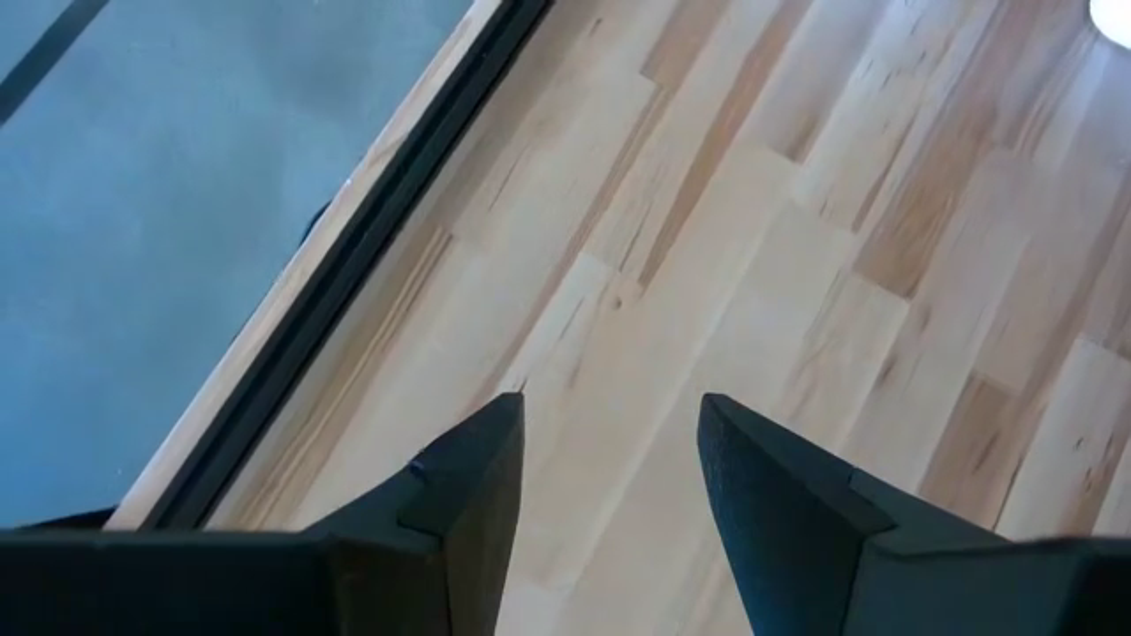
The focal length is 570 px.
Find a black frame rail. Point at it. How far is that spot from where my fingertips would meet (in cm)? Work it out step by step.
Where the fingertips would meet: pixel (622, 423), depth ≈ 11.0 cm
Black frame rail: pixel (265, 387), depth ≈ 30.3 cm
Ahead = object depth − fingertip depth = 30.3 − 11.0 = 19.3 cm
Right of the fingertips ≈ -17.2 cm
Down from the fingertips ≈ 1.5 cm
Distance = √(ahead² + right² + down²) = √(19.3² + (-17.2)² + 1.5²) = 25.9 cm
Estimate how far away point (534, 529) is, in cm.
30.1
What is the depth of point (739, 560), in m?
0.088
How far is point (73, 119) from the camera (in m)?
1.285
